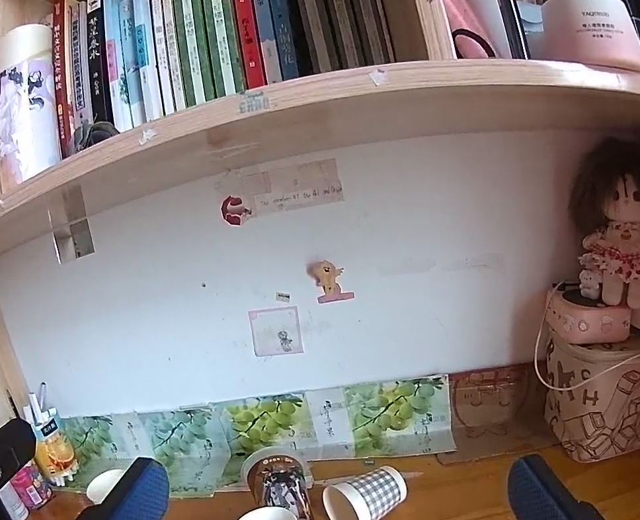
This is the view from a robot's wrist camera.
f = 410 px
Query: What's the range from the camera to point 361,276, in cm? Number only.
Result: 55.4
Query: Depth reading at the doll near 629,249, in cm? Number only.
Result: 40.2
Query: Work out how far the dark printed cup near 280,486 is from the camera's viewpoint. Report lengths in cm. Number only.
Result: 42.8
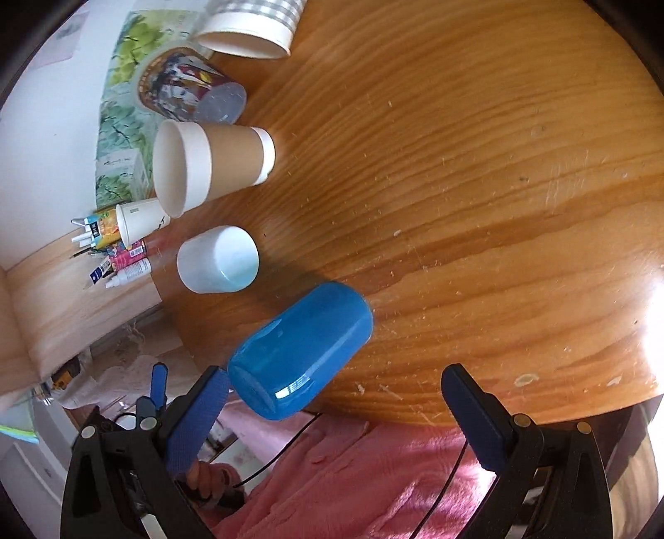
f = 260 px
Query: What's the range from the camera to the blue cup near 300,350, in cm? Number only.
Result: 15.3
Query: Depth reading at point 470,95, in cm? Number only.
Result: 9.2
Query: Work out how far point 456,196 is from the camera's viewpoint. Report lengths in cm. Number only.
Result: 12.5
